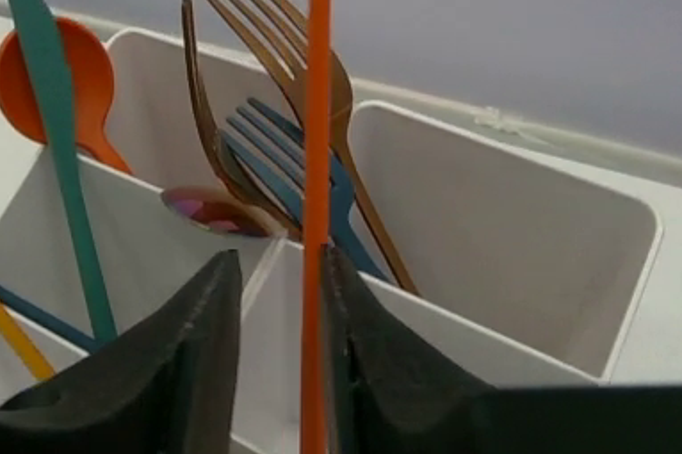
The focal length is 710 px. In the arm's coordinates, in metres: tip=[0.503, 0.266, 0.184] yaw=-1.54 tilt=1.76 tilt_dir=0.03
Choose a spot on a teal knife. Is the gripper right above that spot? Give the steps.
Teal knife: at (59, 143)
Where the gripper would land: (289, 441)
Offset right in the image: about -0.077 m
Offset up in the image: about 0.086 m
Image right, in the arm's axes = (cos(yaw), sin(yaw)) = (cos(-1.54), sin(-1.54)) = (0.031, -1.000)
Image up, in the arm's axes = (-sin(yaw), cos(yaw)) = (1.000, 0.031)
Move = offset right * image right + offset up * image up = -0.077 * (0.031, -1.000) + 0.086 * (1.000, 0.031) = (0.084, 0.080) m
Target = tip + move = (0.503, 0.266) + (0.084, 0.080) = (0.587, 0.346) m
Length of the move = sqrt(0.084^2 + 0.080^2) = 0.116 m
Lined up (within 0.02 m)? 0.116 >= 0.02, so no
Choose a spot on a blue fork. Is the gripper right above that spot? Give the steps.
Blue fork: at (276, 150)
Where the gripper would land: (289, 441)
Offset right in the image: about -0.003 m
Offset up in the image: about 0.063 m
Image right, in the arm's axes = (cos(yaw), sin(yaw)) = (cos(-1.54), sin(-1.54)) = (0.031, -1.000)
Image up, in the arm's axes = (-sin(yaw), cos(yaw)) = (1.000, 0.031)
Move = offset right * image right + offset up * image up = -0.003 * (0.031, -1.000) + 0.063 * (1.000, 0.031) = (0.063, 0.005) m
Target = tip + move = (0.503, 0.266) + (0.063, 0.005) = (0.566, 0.271) m
Length of the move = sqrt(0.063^2 + 0.005^2) = 0.063 m
Lined up (within 0.02 m)? 0.063 >= 0.02, so no
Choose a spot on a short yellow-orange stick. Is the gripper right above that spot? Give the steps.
Short yellow-orange stick: at (11, 332)
Where the gripper would land: (289, 441)
Offset right in the image: about -0.086 m
Offset up in the image: about 0.034 m
Image right, in the arm's axes = (cos(yaw), sin(yaw)) = (cos(-1.54), sin(-1.54)) = (0.031, -1.000)
Image up, in the arm's axes = (-sin(yaw), cos(yaw)) = (1.000, 0.031)
Move = offset right * image right + offset up * image up = -0.086 * (0.031, -1.000) + 0.034 * (1.000, 0.031) = (0.031, 0.087) m
Target = tip + move = (0.503, 0.266) + (0.031, 0.087) = (0.534, 0.353) m
Length of the move = sqrt(0.031^2 + 0.087^2) = 0.092 m
Lined up (within 0.02 m)? 0.092 >= 0.02, so no
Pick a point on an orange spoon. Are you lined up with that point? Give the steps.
Orange spoon: at (91, 82)
Where the gripper would land: (289, 441)
Offset right in the image: about -0.069 m
Offset up in the image: about 0.108 m
Image right, in the arm's axes = (cos(yaw), sin(yaw)) = (cos(-1.54), sin(-1.54)) = (0.031, -1.000)
Image up, in the arm's axes = (-sin(yaw), cos(yaw)) = (1.000, 0.031)
Move = offset right * image right + offset up * image up = -0.069 * (0.031, -1.000) + 0.108 * (1.000, 0.031) = (0.106, 0.072) m
Target = tip + move = (0.503, 0.266) + (0.106, 0.072) = (0.609, 0.338) m
Length of the move = sqrt(0.106^2 + 0.072^2) = 0.128 m
Lined up (within 0.02 m)? 0.128 >= 0.02, so no
